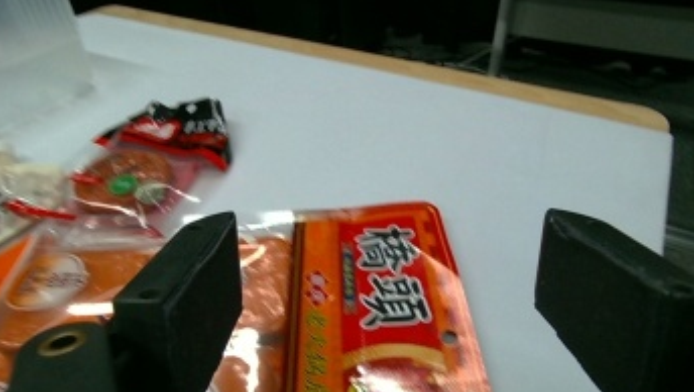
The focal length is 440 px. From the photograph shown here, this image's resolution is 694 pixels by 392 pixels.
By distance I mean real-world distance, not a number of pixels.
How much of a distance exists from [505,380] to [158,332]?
0.18 meters

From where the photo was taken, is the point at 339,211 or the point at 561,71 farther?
the point at 561,71

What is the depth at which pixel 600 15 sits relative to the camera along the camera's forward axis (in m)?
1.48

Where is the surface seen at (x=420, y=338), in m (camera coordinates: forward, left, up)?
(0.200, -0.034, -0.066)

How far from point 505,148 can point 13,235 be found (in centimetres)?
34.5

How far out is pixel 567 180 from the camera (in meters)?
0.30

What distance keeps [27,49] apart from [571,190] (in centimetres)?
55.5

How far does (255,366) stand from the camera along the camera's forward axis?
18.4 cm

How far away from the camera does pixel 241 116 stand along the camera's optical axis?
39.0 cm

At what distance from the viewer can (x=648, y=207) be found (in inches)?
10.87

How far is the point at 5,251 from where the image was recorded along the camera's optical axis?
0.817 ft

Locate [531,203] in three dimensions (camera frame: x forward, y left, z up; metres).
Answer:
(0.285, -0.120, -0.005)

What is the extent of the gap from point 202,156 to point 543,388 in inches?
10.17

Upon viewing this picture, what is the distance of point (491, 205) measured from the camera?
0.936ft

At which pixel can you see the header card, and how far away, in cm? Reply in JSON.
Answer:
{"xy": [398, 328], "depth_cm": 20.4}

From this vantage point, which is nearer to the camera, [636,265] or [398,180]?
[636,265]

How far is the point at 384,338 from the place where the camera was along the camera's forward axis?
0.20 metres

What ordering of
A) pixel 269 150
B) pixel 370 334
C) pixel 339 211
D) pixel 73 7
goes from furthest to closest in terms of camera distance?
pixel 73 7 > pixel 269 150 > pixel 339 211 > pixel 370 334
